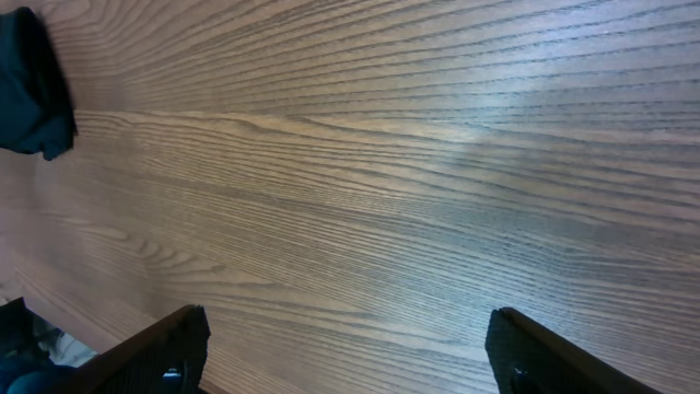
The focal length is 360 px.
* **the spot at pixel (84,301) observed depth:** 60cm.
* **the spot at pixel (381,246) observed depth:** 28cm.
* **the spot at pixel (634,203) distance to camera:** 20cm.
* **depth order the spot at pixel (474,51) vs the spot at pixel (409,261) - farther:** The spot at pixel (409,261).
